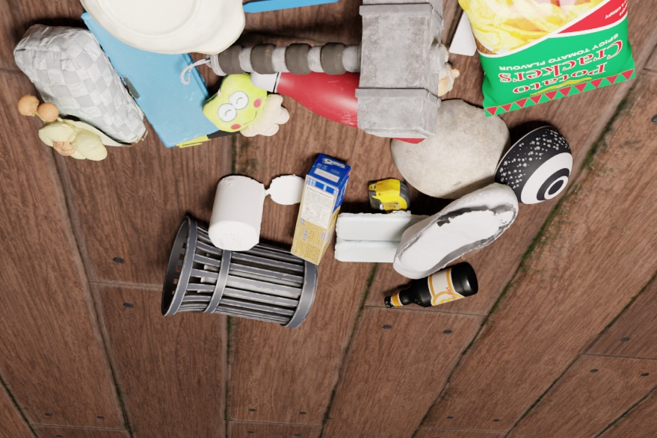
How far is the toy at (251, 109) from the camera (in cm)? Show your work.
Edge pixels: (223, 79), (287, 121)
Physical size ≈ 10.5 cm
Size in the image = √((287 - 223)² + (121 - 79)²) = 77 px
Focal length ≈ 690 px
Distance from the camera = focal length × physical size / size in the image = 690 × 10.5 / 77 = 94.1 cm
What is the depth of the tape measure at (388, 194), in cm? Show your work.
Edge pixels: (368, 194), (409, 194)
Physical size ≈ 6.6 cm
Size in the image = 409 - 368 = 41 px
Distance from the camera = focal length × physical size / size in the image = 690 × 6.6 / 41 = 111.1 cm
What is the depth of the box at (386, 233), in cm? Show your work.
Edge pixels: (339, 215), (427, 217)
Physical size ≈ 14.9 cm
Size in the image = √((427 - 339)² + (217 - 215)²) = 88 px
Distance from the camera = focal length × physical size / size in the image = 690 × 14.9 / 88 = 116.8 cm
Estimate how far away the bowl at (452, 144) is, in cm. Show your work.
Edge pixels: (411, 186), (498, 116)
Physical size ≈ 16.2 cm
Size in the image = √((498 - 411)² + (186 - 116)²) = 112 px
Distance from the camera = focal length × physical size / size in the image = 690 × 16.2 / 112 = 99.8 cm
